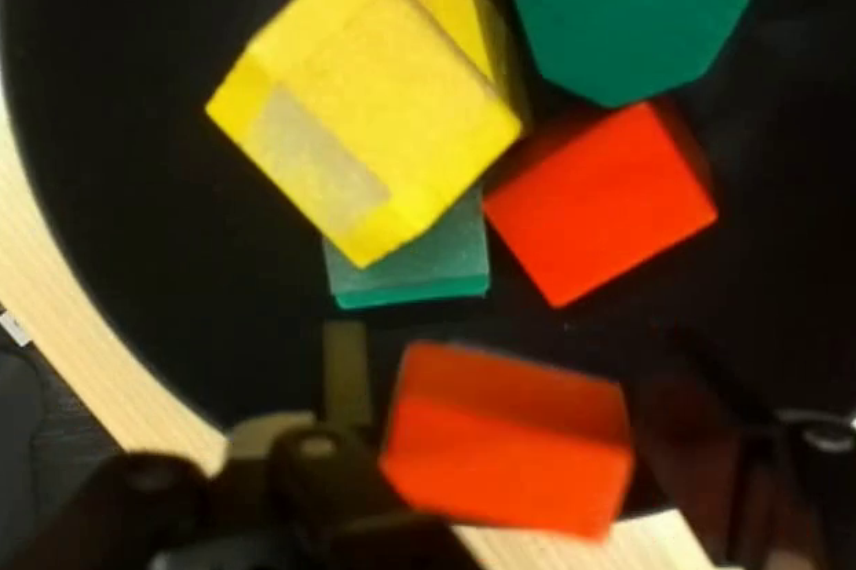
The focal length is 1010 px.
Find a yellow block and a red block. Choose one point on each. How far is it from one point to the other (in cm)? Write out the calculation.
Yellow block: pixel (365, 109), depth ~ 16.5 cm
Red block: pixel (509, 439), depth ~ 15.3 cm
Gap in the image plane ~ 5.7 cm
Depth gap = 16.5 - 15.3 = 1.2 cm
Distance = sqrt(gap in the image plane**2 + depth gap**2) = sqrt(5.7**2 + 1.2**2) = 5.8 cm
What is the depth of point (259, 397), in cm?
21.2
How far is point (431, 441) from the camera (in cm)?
15.5
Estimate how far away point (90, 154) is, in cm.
19.5
